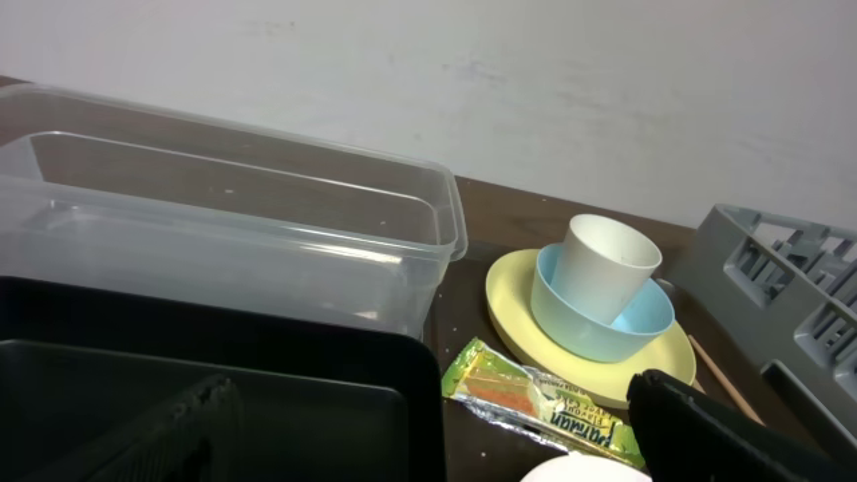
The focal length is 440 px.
Input: Which gripper side, right or left, should face away from the snack wrapper at <516, 395> for a sideways push, as the camera sees it?
Output: Left.
Input: Suppose a robot must pull the black tray at <105, 350>, not push it, so it ends up further off-centre in the image. Which side of the black tray at <105, 350> should the gripper hold, right or left?
Output: Left.
